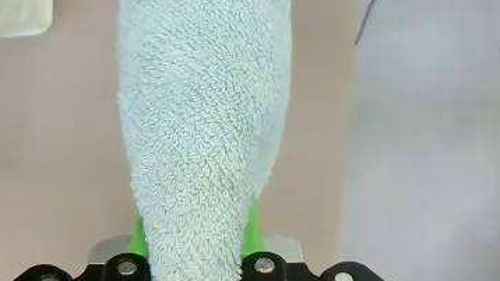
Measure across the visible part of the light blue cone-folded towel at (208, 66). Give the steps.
Physical span ≈ 4.4 cm
Endpoints: (121, 70), (289, 64)
Span in the image = √((289 - 121)² + (70 - 64)²) = 168 px
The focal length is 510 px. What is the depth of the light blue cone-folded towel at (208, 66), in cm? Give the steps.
Depth = focal length × physical span / span in the image = 510 × 4.4 / 168 = 13.4 cm
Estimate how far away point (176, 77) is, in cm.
11.9
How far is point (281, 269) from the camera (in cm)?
10.4
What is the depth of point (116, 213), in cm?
55.2
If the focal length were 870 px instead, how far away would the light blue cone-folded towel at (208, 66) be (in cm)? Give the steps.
Depth = focal length × physical span / span in the image = 870 × 4.4 / 168 = 22.8 cm
